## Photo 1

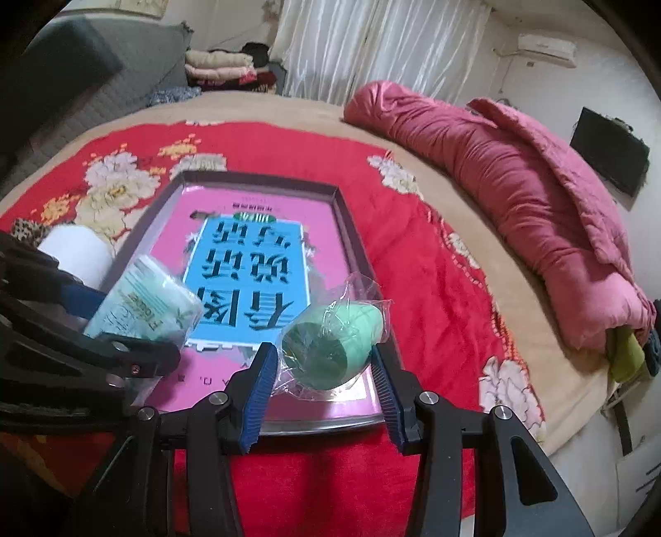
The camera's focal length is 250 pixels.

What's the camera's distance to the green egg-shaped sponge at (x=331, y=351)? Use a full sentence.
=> The green egg-shaped sponge at (x=331, y=351) sits 110 millimeters from the camera.
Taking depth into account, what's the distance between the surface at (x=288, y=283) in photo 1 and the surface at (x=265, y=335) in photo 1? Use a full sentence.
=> distance from the surface at (x=288, y=283) in photo 1 to the surface at (x=265, y=335) in photo 1 is roughly 59 millimeters
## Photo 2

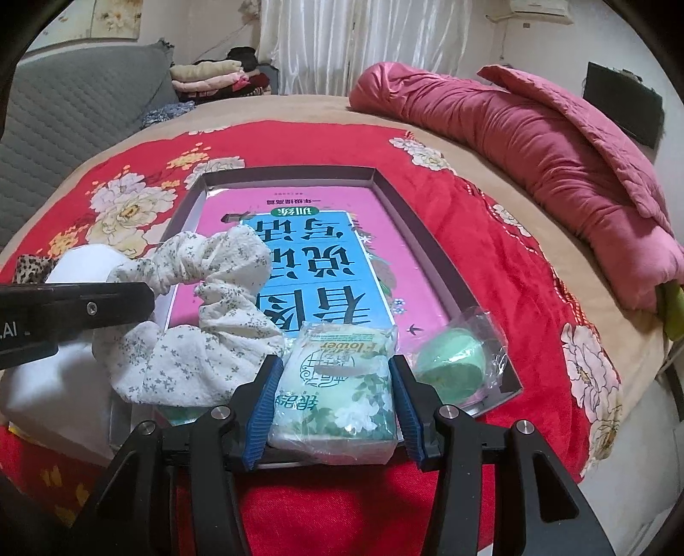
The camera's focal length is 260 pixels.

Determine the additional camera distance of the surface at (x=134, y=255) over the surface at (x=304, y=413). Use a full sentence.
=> From the camera, the surface at (x=134, y=255) is more distant than the surface at (x=304, y=413) by 113 millimeters.
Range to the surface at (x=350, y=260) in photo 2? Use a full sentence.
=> The picture puts the surface at (x=350, y=260) in photo 2 at a depth of 223 millimeters.
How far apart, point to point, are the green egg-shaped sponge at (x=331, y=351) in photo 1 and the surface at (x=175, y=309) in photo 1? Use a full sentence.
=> As the crow flies, the green egg-shaped sponge at (x=331, y=351) in photo 1 to the surface at (x=175, y=309) in photo 1 is 81 millimeters.
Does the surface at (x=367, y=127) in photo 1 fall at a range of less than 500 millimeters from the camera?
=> no
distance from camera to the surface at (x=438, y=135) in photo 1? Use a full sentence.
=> The z-distance from the camera to the surface at (x=438, y=135) in photo 1 is 688 millimeters.
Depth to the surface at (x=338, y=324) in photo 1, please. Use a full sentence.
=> The surface at (x=338, y=324) in photo 1 lies at roughly 112 millimeters from the camera.
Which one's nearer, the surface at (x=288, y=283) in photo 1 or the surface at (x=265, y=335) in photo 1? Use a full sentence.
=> In the comparison between the surface at (x=288, y=283) in photo 1 and the surface at (x=265, y=335) in photo 1, the closer to the camera is the surface at (x=265, y=335) in photo 1.
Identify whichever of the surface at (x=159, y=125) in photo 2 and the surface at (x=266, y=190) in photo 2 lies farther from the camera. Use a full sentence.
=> Checking the surface at (x=159, y=125) in photo 2 against the surface at (x=266, y=190) in photo 2, the farther from the camera turns out to be the surface at (x=159, y=125) in photo 2.
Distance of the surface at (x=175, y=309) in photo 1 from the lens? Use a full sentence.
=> The camera sees the surface at (x=175, y=309) in photo 1 at a depth of 113 millimeters.
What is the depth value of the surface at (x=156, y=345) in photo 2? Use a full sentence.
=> The camera sees the surface at (x=156, y=345) in photo 2 at a depth of 96 millimeters.
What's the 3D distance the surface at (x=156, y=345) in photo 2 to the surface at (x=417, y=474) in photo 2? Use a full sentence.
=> The direct distance between the surface at (x=156, y=345) in photo 2 and the surface at (x=417, y=474) in photo 2 works out to 142 millimeters.
